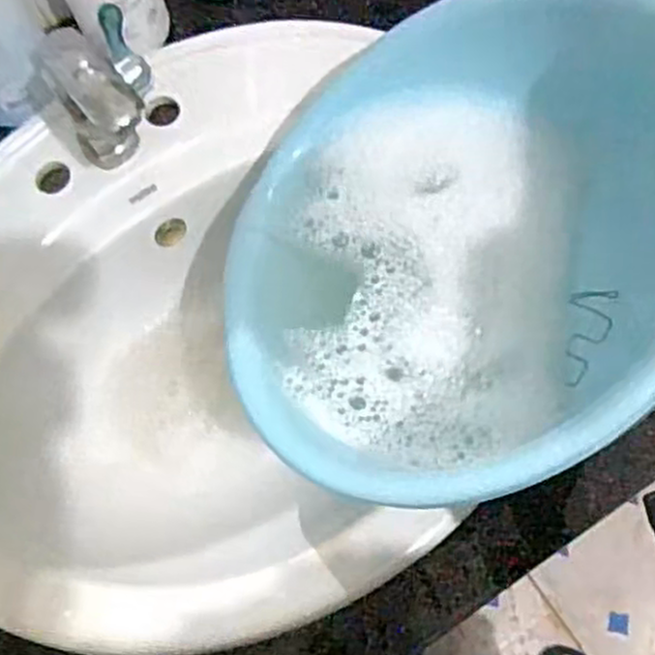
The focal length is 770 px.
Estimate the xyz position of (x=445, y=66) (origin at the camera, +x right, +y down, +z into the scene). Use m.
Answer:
(0.083, -0.181, 0.550)

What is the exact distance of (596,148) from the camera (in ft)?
1.74

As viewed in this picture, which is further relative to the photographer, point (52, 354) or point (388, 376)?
point (52, 354)

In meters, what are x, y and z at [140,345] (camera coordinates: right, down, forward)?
(-0.158, 0.017, 0.654)

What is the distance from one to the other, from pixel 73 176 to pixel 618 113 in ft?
1.33

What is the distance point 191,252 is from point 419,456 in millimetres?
281

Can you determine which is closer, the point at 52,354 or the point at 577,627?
the point at 52,354

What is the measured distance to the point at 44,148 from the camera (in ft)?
2.03

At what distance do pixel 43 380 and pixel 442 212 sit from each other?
33.2 centimetres

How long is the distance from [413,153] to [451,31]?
0.273ft

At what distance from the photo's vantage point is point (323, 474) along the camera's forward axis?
0.45 meters

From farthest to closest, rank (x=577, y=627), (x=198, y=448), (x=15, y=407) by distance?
(x=577, y=627) > (x=198, y=448) > (x=15, y=407)

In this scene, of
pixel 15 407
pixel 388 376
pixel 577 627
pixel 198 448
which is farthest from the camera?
pixel 577 627

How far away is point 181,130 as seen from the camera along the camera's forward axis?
0.64 meters

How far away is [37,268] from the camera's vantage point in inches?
23.62

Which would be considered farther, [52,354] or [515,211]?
[52,354]

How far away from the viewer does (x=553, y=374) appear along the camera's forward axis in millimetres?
500

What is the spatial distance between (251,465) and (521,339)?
0.27 metres

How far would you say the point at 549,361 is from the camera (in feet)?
1.65

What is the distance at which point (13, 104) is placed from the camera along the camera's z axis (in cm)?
61.8

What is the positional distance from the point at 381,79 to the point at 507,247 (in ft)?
0.50

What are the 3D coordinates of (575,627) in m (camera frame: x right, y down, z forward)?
(0.396, 0.480, 1.189)

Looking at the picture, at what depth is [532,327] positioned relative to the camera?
0.51m
